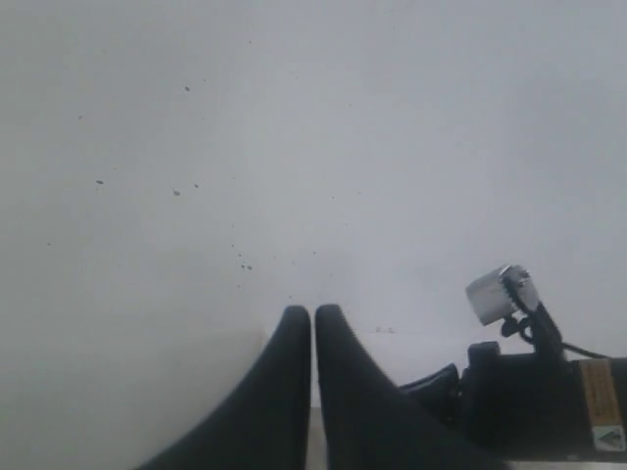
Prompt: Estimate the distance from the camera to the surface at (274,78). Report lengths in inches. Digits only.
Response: 23.4

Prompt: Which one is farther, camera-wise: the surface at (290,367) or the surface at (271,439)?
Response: surface at (290,367)

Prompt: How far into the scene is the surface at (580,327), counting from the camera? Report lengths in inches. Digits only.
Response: 27.9

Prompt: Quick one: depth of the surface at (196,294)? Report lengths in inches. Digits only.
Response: 24.3

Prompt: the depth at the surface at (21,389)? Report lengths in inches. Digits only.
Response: 23.2

